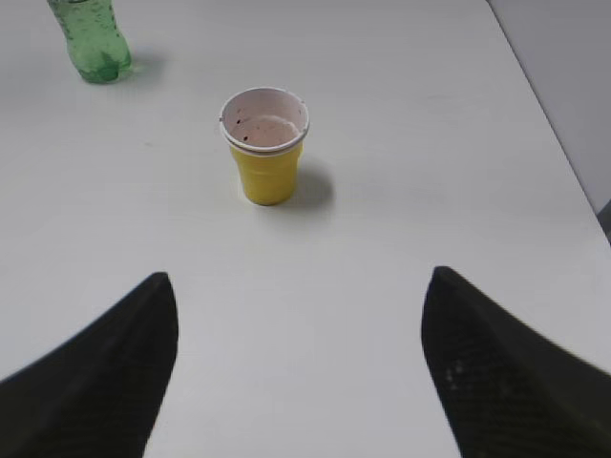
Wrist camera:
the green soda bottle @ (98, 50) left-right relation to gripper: Left.
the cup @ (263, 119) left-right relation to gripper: Left.
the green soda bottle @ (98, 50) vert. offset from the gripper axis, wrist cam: Up: 2.5 centimetres.
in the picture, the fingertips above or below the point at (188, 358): Above.
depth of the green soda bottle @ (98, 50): 46.9 centimetres.
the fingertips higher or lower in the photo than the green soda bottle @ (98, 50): Lower.
